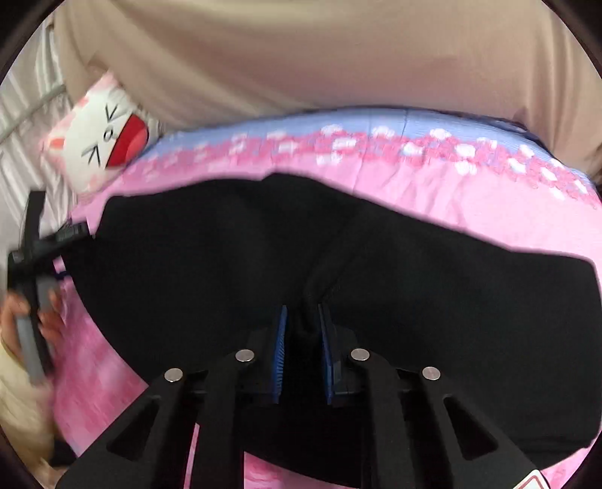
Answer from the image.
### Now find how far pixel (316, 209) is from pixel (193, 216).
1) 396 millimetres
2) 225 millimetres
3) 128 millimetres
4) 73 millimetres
3

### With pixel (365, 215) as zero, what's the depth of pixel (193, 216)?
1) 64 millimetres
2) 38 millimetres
2

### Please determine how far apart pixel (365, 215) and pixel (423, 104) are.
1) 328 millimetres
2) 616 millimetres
1

